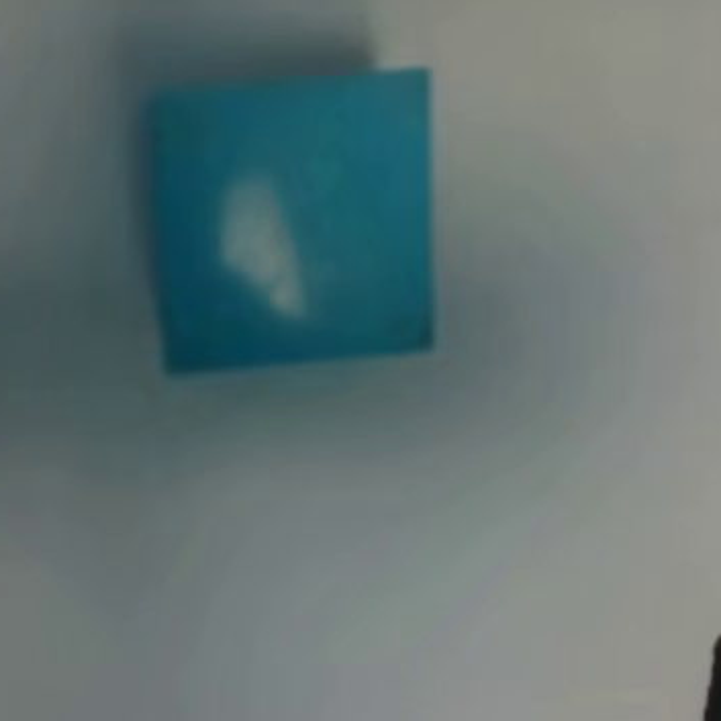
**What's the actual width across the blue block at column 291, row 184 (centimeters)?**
4.3 centimeters

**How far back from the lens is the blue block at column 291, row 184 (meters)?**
0.190 meters

